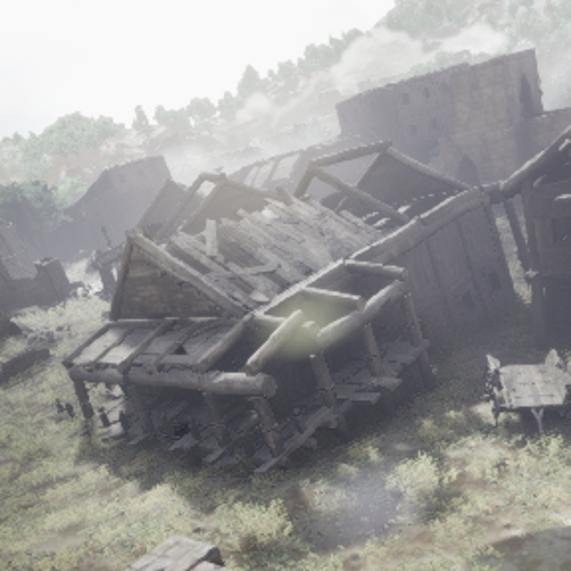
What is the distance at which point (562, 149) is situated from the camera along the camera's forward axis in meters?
19.1

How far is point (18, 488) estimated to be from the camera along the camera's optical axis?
2053 cm

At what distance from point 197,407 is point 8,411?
34.3ft

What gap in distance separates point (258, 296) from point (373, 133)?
4596 centimetres

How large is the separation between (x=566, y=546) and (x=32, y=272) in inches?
2812

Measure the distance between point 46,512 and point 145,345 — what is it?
6.35 m

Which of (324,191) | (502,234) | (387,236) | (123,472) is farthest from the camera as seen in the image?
(324,191)

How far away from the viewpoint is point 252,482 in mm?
16547

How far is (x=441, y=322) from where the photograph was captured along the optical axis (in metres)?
25.9

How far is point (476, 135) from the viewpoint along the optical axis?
160ft

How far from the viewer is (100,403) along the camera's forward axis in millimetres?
27745

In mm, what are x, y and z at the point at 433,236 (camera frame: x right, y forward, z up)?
(6082, 26195, 1827)

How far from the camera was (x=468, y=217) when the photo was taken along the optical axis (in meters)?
27.9

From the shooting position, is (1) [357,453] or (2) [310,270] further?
(2) [310,270]

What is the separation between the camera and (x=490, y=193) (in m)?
29.0

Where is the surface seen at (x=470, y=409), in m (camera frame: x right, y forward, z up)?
(5.68, 18.62, -3.80)

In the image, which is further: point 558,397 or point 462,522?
point 558,397

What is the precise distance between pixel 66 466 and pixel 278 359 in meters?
8.44

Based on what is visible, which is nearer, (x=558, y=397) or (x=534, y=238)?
(x=558, y=397)

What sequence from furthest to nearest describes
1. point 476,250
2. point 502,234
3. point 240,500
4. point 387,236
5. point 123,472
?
point 502,234
point 476,250
point 387,236
point 123,472
point 240,500

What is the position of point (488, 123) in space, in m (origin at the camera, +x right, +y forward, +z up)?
(14.90, 47.84, 11.33)

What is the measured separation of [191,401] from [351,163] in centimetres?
3988

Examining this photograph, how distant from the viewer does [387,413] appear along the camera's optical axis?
2015 cm
